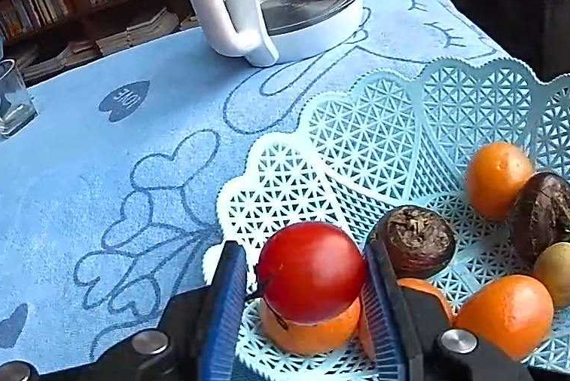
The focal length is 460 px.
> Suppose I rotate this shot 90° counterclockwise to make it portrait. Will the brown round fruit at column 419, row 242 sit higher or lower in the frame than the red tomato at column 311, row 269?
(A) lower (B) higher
B
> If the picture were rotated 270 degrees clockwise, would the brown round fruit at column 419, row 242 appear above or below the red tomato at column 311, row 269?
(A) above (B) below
A
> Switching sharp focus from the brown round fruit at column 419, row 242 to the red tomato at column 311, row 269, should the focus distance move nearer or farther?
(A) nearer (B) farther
A
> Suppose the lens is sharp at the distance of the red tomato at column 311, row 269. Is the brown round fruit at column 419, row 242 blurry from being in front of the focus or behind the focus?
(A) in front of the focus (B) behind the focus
B
